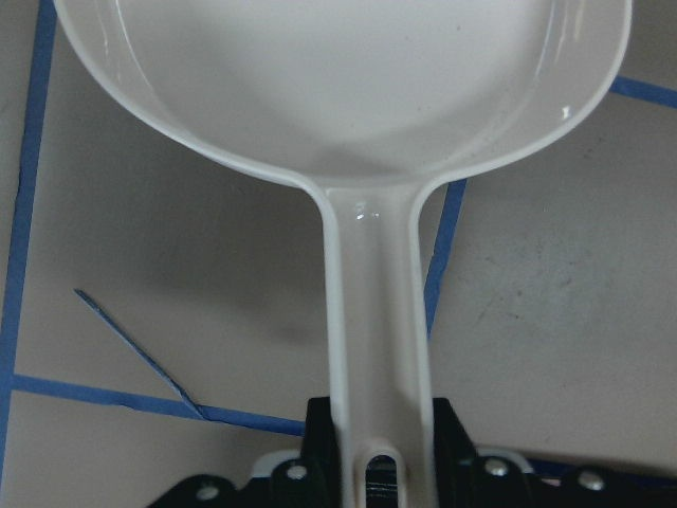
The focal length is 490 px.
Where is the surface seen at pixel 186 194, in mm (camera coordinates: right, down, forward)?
(-87, -35, 278)

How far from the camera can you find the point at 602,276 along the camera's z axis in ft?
0.991

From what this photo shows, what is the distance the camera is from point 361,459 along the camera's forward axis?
135mm

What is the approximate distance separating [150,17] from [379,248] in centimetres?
13.7

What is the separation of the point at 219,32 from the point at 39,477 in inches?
10.93

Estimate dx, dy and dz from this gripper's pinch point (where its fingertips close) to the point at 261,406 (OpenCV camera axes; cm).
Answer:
(-6.1, 3.4, 13.8)

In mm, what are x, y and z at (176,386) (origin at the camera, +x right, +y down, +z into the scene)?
(-98, 78, 292)

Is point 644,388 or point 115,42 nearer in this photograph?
point 115,42

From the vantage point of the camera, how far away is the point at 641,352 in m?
0.311

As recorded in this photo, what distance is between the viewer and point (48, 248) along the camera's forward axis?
10.89 inches

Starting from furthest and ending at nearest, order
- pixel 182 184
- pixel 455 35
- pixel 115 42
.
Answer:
pixel 182 184 > pixel 455 35 > pixel 115 42

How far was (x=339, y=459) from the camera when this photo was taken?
5.21 inches

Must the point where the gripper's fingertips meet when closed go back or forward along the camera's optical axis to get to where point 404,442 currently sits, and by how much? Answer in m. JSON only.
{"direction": "back", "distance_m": 0.022}

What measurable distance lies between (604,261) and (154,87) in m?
0.268

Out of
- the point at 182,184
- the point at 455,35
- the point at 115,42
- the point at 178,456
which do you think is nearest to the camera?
the point at 115,42

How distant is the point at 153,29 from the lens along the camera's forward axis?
19.9cm

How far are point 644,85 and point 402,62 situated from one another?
0.168 m

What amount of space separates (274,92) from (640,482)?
13.17 inches

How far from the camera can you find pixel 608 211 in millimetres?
296

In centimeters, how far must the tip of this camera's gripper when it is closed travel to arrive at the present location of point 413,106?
13.8

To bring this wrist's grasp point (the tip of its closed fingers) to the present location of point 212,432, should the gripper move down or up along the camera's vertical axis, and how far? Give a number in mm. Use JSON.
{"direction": "down", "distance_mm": 50}

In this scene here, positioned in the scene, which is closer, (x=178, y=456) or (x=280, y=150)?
(x=280, y=150)

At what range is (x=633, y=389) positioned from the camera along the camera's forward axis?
314 millimetres

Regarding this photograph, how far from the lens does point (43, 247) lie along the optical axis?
0.907 feet

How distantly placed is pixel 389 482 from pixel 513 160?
0.112 meters

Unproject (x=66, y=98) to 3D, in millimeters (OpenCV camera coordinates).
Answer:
(-150, -85, 266)
